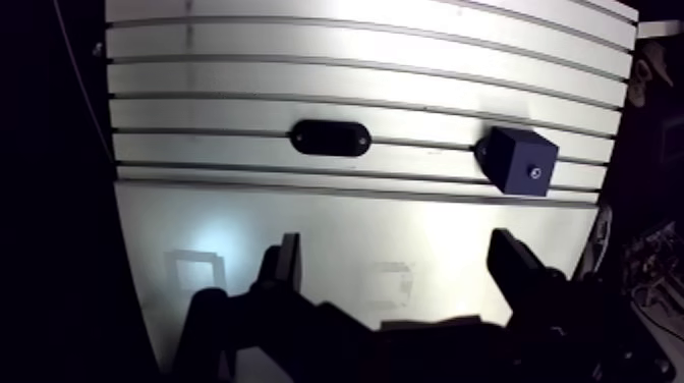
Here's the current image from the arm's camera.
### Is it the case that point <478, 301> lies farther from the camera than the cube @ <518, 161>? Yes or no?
Yes

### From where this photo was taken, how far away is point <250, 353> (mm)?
About 670 millimetres.

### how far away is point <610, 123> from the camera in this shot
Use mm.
About 517 millimetres from the camera.

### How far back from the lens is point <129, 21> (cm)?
It's 43.5 centimetres away.

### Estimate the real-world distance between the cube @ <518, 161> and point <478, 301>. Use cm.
My estimate is 29.3 centimetres.

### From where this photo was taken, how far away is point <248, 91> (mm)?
Depth: 482 millimetres.

